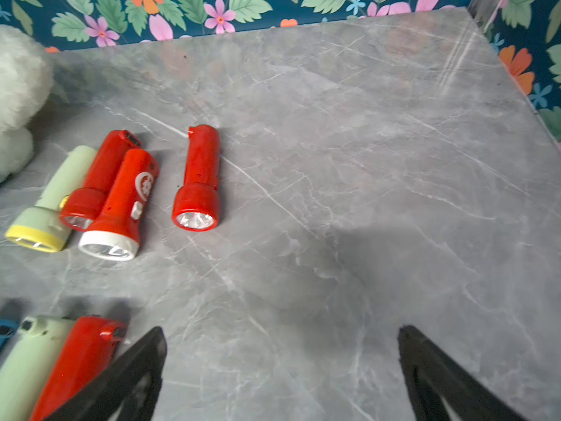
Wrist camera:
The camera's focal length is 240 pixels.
Of point (332, 363) and point (525, 224), which one is farther from the camera? point (525, 224)
camera to point (488, 189) distance pls
Measure in mm. 251
In terms of depth, which comes first from the camera: point (303, 382) or point (15, 85)? point (303, 382)
Estimate, in the real 3D scene, the distance from point (353, 131) to point (8, 333). Measure in mm. 419
What depth does the camera see point (353, 131) at in mm? 301
